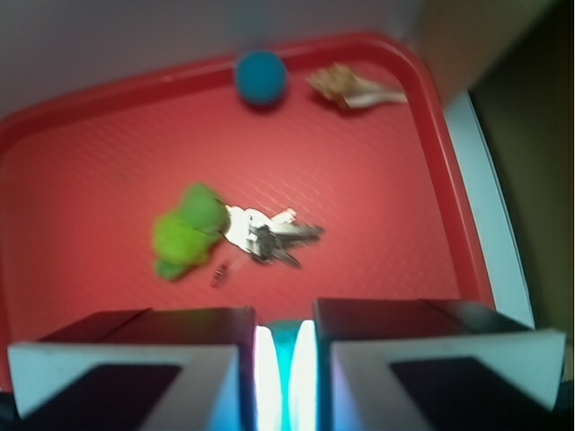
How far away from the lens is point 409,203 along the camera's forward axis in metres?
0.25

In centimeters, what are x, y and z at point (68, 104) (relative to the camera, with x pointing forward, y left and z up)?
(26.2, 19.1, 10.8)

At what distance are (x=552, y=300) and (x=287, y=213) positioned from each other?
229 millimetres

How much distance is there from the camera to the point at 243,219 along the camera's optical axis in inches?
9.78

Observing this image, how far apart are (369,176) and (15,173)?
332 mm

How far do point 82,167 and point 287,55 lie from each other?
21.3 centimetres

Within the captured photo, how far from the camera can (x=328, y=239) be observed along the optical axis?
9.76 inches

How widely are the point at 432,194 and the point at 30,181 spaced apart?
0.37 m

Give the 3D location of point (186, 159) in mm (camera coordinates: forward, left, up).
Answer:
(262, 77, 54)

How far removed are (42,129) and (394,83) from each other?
336mm

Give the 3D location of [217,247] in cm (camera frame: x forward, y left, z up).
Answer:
(24.8, 4.6, -2.3)

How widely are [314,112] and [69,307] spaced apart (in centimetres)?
27.6

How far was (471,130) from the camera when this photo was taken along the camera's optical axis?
0.850 feet

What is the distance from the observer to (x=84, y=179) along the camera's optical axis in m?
0.26

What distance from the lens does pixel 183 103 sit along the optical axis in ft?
0.88

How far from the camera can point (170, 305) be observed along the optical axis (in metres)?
0.24

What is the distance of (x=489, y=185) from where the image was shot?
0.831 feet

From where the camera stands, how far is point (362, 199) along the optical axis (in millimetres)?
252
